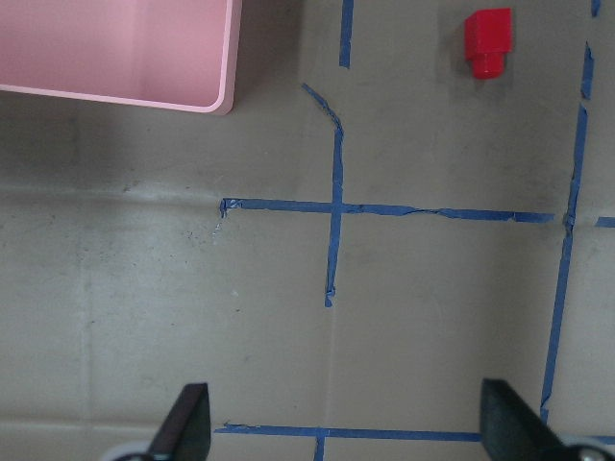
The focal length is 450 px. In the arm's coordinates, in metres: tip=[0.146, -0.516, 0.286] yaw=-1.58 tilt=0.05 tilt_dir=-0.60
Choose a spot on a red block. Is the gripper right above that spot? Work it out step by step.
Red block: pixel (488, 38)
Spot straight below the gripper: (314, 267)
Offset right in the image ≈ 0.158 m
Offset up in the image ≈ 0.208 m
Image right, in the arm's axes = (cos(yaw), sin(yaw)) = (cos(-1.58), sin(-1.58)) = (-0.009, -1.000)
Image up, in the arm's axes = (-sin(yaw), cos(yaw)) = (1.000, -0.009)
Move = offset right * image right + offset up * image up = 0.158 * (-0.009, -1.000) + 0.208 * (1.000, -0.009) = (0.207, -0.160) m
Goal = tip + move = (0.146, -0.516) + (0.207, -0.160) = (0.353, -0.676) m
Length of the move = sqrt(0.207^2 + (-0.160)^2) = 0.262 m
Lined up (within 0.02 m)? 0.262 >= 0.02, so no
